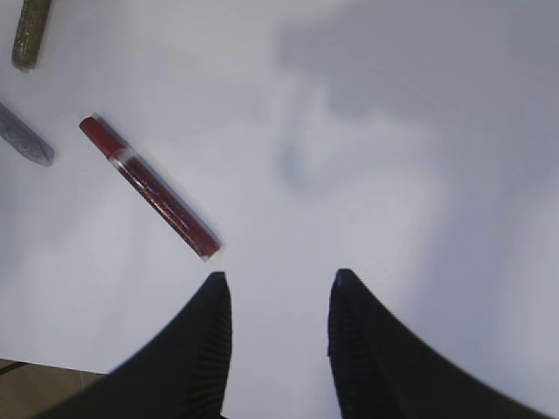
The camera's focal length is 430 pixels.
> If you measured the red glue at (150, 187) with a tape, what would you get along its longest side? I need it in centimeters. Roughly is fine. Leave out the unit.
13
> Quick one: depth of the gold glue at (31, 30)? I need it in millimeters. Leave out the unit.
302
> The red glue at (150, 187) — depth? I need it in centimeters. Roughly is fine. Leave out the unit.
30
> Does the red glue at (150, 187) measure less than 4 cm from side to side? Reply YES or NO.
YES
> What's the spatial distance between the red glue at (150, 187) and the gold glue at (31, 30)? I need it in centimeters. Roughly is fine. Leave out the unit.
14
